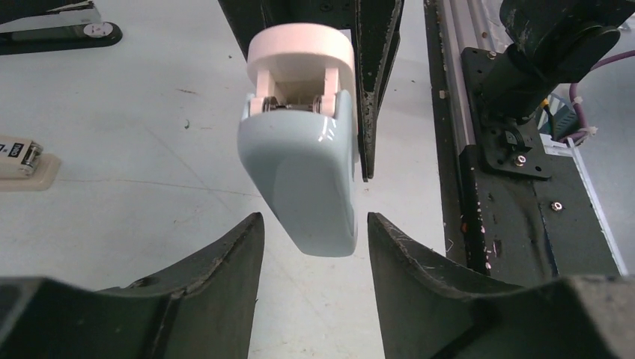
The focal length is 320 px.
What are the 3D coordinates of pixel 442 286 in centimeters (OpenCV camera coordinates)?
(2.5, 2.2, 6.6)

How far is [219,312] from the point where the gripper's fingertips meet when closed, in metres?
0.076

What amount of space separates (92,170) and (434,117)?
34.5cm

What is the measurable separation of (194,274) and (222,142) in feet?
0.795

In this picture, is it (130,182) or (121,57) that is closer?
(130,182)

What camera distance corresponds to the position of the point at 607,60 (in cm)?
45.4

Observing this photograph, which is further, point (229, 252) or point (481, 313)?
point (229, 252)

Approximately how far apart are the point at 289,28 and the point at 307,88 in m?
0.015

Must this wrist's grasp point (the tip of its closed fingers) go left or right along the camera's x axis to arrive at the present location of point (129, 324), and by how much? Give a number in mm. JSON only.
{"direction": "left", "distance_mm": 27}

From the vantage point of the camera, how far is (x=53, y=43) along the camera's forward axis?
1.115 ft

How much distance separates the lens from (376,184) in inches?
11.83

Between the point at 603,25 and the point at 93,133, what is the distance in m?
0.439

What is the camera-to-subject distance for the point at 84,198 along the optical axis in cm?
25.9

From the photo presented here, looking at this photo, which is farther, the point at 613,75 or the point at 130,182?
the point at 613,75

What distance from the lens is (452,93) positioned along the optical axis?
390 millimetres

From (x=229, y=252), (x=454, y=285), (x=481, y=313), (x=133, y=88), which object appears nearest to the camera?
(x=481, y=313)

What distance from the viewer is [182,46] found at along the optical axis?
37.1 centimetres

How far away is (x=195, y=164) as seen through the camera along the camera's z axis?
288 millimetres

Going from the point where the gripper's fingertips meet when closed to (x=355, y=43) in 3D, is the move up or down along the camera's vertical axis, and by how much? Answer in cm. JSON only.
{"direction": "up", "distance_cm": 6.9}

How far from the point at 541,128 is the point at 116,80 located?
47.0cm

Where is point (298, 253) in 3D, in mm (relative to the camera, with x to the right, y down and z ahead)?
(-16, 58, 256)

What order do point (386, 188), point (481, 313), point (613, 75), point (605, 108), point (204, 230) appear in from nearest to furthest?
point (481, 313)
point (204, 230)
point (386, 188)
point (605, 108)
point (613, 75)

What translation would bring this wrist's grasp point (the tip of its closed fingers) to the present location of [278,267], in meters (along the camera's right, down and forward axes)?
(-0.029, 0.049, 0.099)

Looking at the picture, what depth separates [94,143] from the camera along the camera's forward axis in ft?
0.943

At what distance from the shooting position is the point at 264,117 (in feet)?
0.241

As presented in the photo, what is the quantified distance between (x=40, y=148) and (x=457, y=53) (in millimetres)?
460

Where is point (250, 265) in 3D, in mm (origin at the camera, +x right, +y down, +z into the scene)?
(-24, 30, 114)
